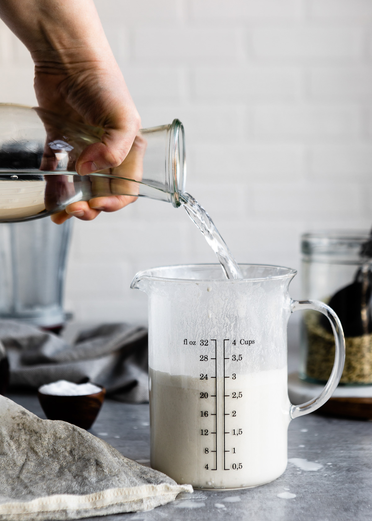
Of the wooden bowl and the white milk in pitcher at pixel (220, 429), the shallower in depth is the white milk in pitcher.
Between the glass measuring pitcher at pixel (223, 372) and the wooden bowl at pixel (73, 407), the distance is 19.6 cm.
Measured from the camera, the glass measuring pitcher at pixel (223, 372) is 64.8 cm away.
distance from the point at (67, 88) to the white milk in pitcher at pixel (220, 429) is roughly 39.9 cm
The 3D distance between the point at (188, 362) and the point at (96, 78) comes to 32.3 cm.
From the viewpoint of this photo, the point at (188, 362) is 65.3 cm away.
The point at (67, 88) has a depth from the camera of 85.9 cm.
